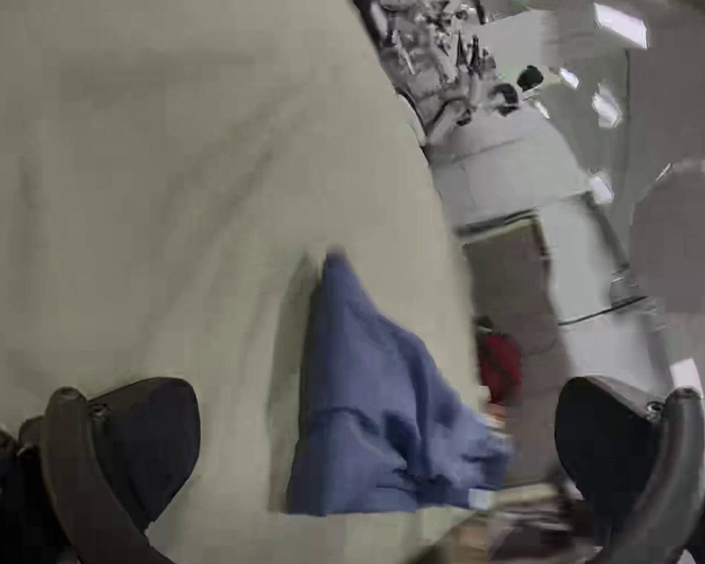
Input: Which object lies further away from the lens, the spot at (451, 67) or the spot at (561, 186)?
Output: the spot at (451, 67)
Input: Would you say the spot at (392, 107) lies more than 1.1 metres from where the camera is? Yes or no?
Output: no
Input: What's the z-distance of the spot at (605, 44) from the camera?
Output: approximately 3.45 metres
